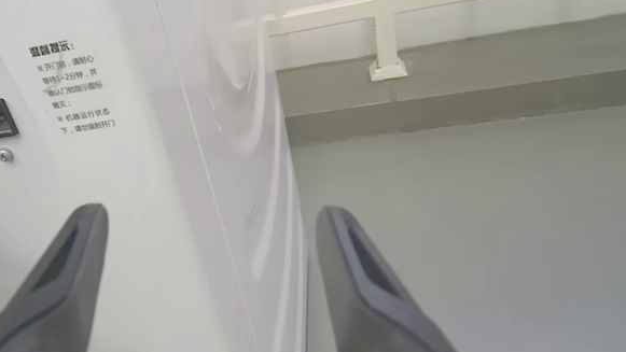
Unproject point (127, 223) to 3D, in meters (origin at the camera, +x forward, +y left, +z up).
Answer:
(0.273, 0.100, -0.026)

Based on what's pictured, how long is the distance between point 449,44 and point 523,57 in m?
0.175

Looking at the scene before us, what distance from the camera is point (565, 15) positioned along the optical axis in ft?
4.233

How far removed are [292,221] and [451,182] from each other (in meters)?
0.387

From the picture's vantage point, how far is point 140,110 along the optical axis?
239 millimetres

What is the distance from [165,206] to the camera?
10.51 inches

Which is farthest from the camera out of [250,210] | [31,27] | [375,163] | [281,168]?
[375,163]

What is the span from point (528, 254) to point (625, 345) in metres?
0.174

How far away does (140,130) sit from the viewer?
0.800 feet

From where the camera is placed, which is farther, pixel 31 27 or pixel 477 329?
pixel 477 329

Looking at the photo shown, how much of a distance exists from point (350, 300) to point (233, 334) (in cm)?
26.4

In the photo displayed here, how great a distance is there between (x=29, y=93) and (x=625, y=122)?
3.565 ft

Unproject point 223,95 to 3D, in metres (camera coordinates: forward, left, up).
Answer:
(0.385, 0.067, 0.059)

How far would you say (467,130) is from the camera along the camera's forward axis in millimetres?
1136

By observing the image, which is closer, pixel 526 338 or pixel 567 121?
pixel 526 338

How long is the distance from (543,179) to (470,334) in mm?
370

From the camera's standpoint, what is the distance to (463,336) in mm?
696

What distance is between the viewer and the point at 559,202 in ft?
2.963

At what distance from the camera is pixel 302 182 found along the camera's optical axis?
1050 millimetres

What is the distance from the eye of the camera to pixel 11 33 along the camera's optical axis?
217 millimetres

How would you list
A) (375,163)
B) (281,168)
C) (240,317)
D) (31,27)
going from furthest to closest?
(375,163) > (281,168) > (240,317) > (31,27)

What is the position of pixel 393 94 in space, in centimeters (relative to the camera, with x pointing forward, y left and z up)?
(114.7, -15.7, 16.8)

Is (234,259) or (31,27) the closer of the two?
(31,27)
